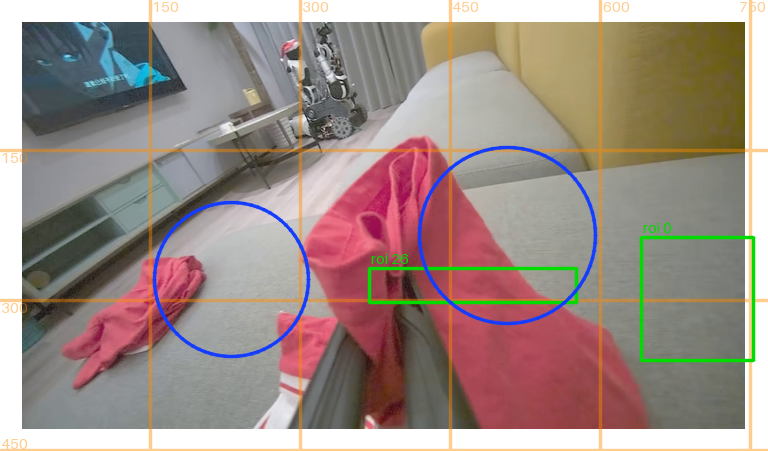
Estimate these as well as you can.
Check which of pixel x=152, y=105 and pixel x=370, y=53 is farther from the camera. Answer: Of pixel x=152, y=105 and pixel x=370, y=53, the more remote from the camera is pixel x=370, y=53.
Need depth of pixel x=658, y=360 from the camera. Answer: The camera sees pixel x=658, y=360 at a depth of 0.17 metres.
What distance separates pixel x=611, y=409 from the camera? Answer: The z-distance from the camera to pixel x=611, y=409 is 0.14 metres.
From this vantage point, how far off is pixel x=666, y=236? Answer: Pixel x=666, y=236 lies at roughly 0.24 metres from the camera.
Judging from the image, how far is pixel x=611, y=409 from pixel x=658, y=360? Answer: A straight line from pixel x=611, y=409 to pixel x=658, y=360 would be 0.06 metres long.
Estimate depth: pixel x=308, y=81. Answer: Along the camera's viewing axis, pixel x=308, y=81 is 3.29 metres out.
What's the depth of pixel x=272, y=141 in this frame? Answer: From the viewpoint of this photo, pixel x=272, y=141 is 3.29 metres away.
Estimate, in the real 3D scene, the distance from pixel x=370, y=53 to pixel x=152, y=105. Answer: The vector from pixel x=370, y=53 to pixel x=152, y=105 has a length of 2.28 metres.
